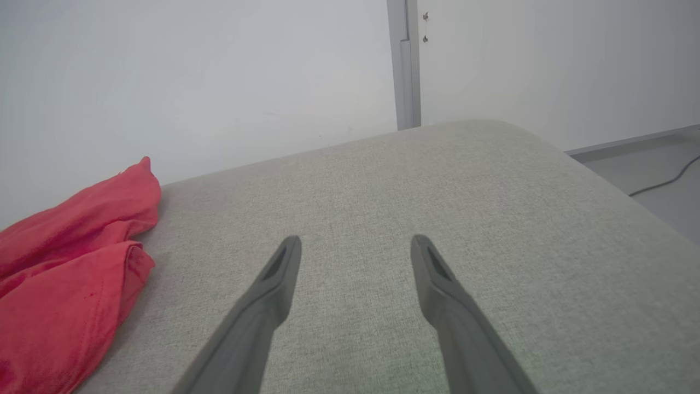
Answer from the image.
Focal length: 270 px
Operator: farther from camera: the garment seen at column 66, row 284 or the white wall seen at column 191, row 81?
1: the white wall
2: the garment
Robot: 1
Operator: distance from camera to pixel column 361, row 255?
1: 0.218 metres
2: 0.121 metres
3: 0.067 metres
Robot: 1
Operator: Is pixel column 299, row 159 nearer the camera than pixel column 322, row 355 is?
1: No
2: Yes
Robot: 1
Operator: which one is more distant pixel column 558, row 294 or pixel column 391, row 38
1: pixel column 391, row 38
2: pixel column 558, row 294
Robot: 1
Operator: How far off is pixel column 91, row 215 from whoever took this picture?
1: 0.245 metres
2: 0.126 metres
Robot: 1
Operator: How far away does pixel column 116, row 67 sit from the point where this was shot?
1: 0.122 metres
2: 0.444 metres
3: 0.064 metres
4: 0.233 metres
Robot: 2
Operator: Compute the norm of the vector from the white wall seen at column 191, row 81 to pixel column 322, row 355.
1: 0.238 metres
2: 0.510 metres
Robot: 2
